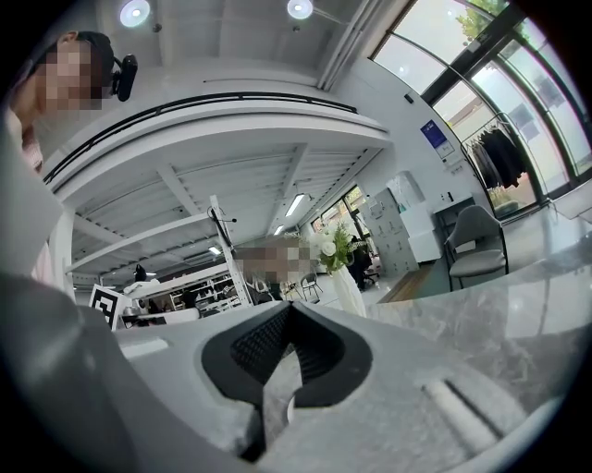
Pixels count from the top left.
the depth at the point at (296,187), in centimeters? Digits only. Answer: 329.2
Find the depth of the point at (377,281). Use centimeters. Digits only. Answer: 281.2
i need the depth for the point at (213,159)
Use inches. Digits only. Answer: 64.4
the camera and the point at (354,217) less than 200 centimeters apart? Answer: No
